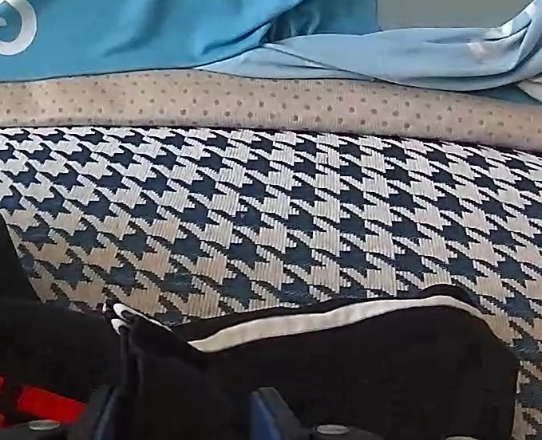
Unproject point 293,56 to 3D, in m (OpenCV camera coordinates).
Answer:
(0.015, -0.098, 0.351)

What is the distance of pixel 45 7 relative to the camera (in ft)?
1.165

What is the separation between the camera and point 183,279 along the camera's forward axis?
253 millimetres

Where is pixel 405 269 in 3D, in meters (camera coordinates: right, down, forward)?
(0.060, 0.021, 0.259)

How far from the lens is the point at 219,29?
35.9 cm

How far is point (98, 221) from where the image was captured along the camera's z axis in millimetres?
282

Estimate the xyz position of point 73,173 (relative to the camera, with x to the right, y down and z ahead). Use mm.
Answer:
(-106, -26, 312)

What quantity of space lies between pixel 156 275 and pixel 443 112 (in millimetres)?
196

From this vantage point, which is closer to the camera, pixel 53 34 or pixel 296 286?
pixel 296 286

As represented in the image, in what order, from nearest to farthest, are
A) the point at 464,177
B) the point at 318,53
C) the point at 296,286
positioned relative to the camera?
the point at 296,286 → the point at 464,177 → the point at 318,53

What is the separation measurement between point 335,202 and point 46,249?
14.2 cm

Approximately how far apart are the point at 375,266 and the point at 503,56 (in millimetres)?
177

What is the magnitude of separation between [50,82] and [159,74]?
0.241ft

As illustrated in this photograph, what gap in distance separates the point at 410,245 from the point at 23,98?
10.16 inches

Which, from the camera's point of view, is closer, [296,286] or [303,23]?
[296,286]

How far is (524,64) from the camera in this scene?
34.0cm

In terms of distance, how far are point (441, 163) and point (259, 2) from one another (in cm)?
14.5

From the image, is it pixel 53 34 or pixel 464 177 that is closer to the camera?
pixel 464 177

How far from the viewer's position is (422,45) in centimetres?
34.5

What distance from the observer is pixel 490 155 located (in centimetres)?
33.5

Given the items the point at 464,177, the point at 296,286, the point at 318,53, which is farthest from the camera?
the point at 318,53

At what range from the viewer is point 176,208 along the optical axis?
0.946 feet

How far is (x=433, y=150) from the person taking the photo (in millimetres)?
335
